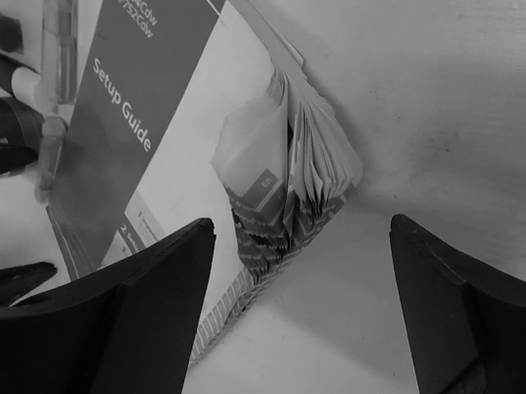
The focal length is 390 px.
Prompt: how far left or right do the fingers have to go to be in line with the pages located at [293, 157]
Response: Left by 0.2 cm

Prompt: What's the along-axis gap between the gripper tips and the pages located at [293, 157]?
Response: Approximately 0.7 cm

